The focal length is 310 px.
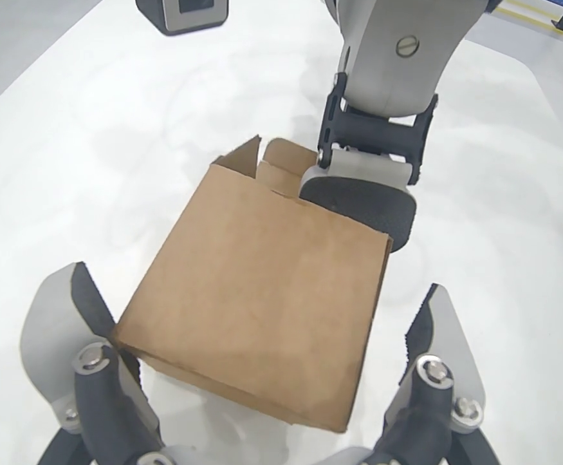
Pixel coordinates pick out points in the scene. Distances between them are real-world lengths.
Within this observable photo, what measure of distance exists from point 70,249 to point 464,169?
343 millimetres

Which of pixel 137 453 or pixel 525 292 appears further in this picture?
pixel 525 292

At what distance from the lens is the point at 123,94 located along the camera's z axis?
0.911ft

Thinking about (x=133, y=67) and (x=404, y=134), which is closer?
(x=404, y=134)

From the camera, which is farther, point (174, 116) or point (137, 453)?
point (174, 116)

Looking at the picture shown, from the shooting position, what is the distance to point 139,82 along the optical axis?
0.953 feet

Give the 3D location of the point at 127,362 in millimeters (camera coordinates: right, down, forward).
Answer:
(-47, 39, 88)

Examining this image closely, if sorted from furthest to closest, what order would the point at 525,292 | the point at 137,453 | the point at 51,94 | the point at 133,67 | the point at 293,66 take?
the point at 293,66
the point at 133,67
the point at 51,94
the point at 525,292
the point at 137,453

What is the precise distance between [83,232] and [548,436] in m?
0.324

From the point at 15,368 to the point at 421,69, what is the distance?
234mm

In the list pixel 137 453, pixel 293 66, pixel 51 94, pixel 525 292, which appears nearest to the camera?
pixel 137 453

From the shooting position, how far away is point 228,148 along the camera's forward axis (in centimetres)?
26.1

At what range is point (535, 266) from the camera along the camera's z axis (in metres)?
0.255

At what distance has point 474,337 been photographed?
205 mm

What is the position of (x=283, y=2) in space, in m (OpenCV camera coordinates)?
(0.002, -0.305, 0.437)

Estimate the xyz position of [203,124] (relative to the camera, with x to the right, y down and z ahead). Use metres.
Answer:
(-0.067, -0.092, 0.273)

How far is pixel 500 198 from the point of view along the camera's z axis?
296 millimetres

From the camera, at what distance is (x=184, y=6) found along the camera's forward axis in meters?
0.135

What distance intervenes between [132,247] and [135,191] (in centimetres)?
4.7

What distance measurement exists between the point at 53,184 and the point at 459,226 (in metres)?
0.317

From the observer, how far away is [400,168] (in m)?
0.146

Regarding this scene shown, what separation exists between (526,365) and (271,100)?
0.299 metres

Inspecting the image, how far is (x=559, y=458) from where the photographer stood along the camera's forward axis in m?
0.165
